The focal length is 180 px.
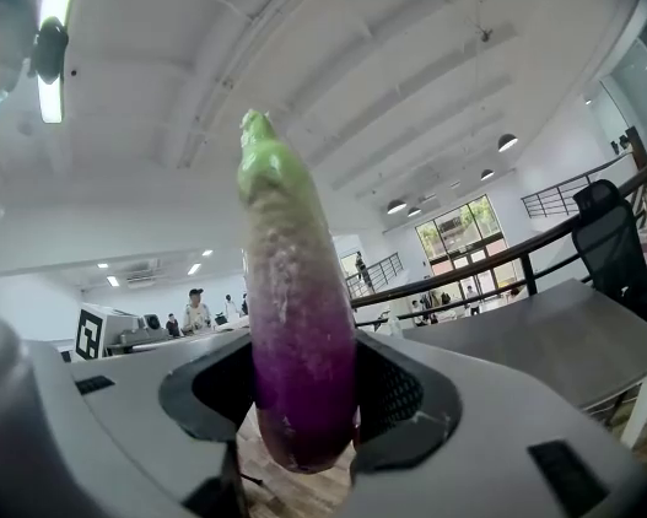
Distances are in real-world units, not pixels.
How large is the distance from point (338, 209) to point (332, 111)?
2834 millimetres

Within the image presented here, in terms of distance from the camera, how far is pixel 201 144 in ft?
6.044

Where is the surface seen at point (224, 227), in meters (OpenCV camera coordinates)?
(-1.465, -0.445, 2.483)

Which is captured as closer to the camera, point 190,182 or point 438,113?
point 190,182

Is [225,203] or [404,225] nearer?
[225,203]

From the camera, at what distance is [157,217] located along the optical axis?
5.741 ft

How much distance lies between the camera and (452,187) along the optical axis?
18.860 ft

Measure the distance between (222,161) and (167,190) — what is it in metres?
1.066

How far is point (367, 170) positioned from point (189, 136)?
13.505 ft

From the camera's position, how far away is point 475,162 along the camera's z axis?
500.4 centimetres

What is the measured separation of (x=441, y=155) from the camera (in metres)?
4.664

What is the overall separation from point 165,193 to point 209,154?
0.938 meters

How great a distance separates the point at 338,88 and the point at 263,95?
45.76 inches

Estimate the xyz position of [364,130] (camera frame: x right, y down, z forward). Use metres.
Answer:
(0.858, -2.568, 3.210)

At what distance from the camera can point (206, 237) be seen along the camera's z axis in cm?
225.1

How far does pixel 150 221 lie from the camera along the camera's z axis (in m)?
1.670

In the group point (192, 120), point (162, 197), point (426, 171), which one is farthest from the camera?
point (426, 171)

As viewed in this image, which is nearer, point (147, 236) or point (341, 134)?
point (147, 236)

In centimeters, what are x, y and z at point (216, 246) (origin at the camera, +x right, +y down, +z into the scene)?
(-148.3, -15.9, 233.7)

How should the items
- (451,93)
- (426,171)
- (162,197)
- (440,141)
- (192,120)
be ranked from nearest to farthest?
(192,120) → (162,197) → (451,93) → (440,141) → (426,171)

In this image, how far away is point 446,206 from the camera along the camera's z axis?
21.105 ft

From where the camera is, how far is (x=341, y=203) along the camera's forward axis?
5.360 metres

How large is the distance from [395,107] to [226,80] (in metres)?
2.973
